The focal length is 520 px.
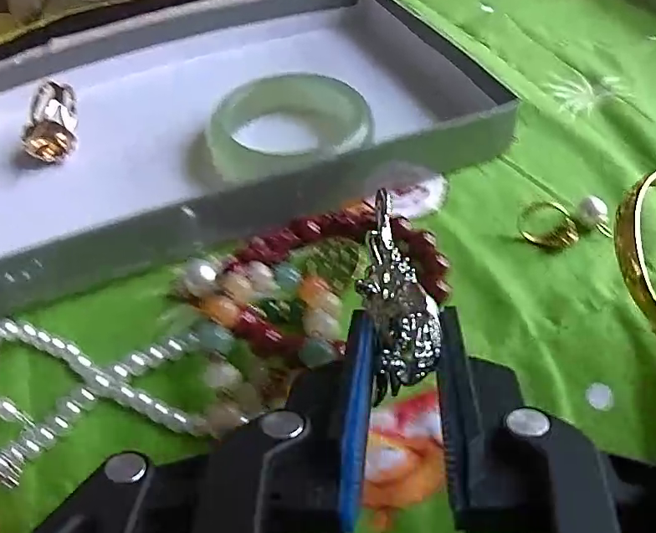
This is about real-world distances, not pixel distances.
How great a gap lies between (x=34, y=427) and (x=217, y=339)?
2.88 inches

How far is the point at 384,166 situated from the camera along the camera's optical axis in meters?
0.21

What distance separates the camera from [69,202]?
21.8 centimetres

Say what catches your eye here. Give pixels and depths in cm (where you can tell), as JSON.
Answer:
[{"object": "red bead bracelet", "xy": [316, 236]}, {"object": "pearl necklace", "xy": [74, 378]}, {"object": "green jade bangle", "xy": [291, 127]}, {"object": "small gold ring", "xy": [546, 223]}, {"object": "grey jewelry box", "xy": [207, 228], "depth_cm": 19.1}, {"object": "multicolour bead bracelet", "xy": [249, 311]}]

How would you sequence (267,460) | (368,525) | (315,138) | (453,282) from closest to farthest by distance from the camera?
(267,460) < (368,525) < (453,282) < (315,138)

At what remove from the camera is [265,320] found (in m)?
0.17

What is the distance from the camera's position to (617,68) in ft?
0.96

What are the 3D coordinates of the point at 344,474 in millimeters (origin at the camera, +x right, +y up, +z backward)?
(2, -31, -71)

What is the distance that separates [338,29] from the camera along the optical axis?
12.53 inches

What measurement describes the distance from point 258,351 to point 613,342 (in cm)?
12.5

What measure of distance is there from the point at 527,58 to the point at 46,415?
0.33 meters

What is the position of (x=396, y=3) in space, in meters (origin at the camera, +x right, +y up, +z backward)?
(0.039, 0.160, -0.285)

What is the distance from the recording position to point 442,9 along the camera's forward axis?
1.158 ft

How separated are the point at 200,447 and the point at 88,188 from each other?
13.8 centimetres

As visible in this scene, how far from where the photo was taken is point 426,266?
0.19 metres

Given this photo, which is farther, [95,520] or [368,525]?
[368,525]

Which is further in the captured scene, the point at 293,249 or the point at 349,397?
the point at 293,249

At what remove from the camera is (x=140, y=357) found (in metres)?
0.17
